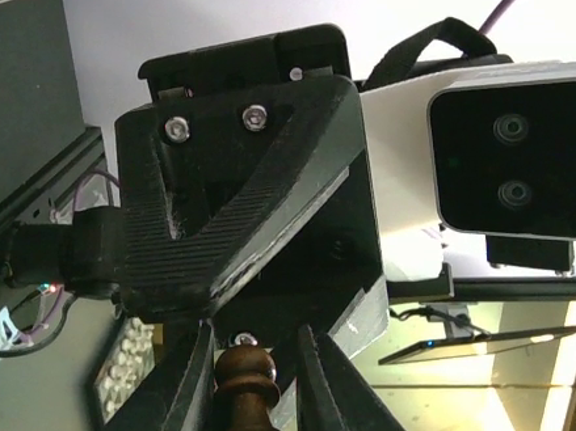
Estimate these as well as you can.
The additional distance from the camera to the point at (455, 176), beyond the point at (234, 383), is 6.4 cm.
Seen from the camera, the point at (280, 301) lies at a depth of 14.7 cm.
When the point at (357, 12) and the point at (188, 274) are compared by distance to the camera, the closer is the point at (188, 274).
